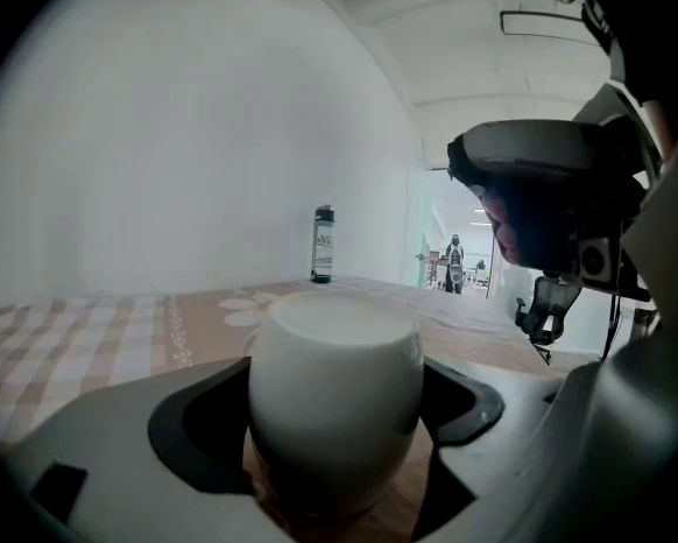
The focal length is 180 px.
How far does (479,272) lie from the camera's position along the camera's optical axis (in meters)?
2.370

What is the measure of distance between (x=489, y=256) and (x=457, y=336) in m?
3.049

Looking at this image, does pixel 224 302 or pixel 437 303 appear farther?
pixel 437 303

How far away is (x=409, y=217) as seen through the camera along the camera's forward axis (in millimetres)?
1542

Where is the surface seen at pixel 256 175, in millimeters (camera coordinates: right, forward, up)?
(-224, 417, 263)

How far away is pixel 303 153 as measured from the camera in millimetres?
526

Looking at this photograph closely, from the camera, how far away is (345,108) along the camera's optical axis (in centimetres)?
65.0

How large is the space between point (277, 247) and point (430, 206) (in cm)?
238.2

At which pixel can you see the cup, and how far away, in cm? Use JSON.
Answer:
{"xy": [336, 380], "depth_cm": 5.6}

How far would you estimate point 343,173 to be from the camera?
70.5 centimetres

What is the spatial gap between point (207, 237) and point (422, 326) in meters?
0.483

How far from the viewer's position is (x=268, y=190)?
17.86 inches

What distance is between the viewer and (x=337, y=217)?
2.339 feet

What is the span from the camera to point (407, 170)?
139.7 centimetres

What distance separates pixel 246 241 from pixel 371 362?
465 mm

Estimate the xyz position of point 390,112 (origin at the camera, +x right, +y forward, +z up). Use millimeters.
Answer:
(411, 1063, 1248)

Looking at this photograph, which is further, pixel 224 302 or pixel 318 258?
pixel 318 258

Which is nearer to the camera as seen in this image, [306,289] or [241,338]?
[241,338]
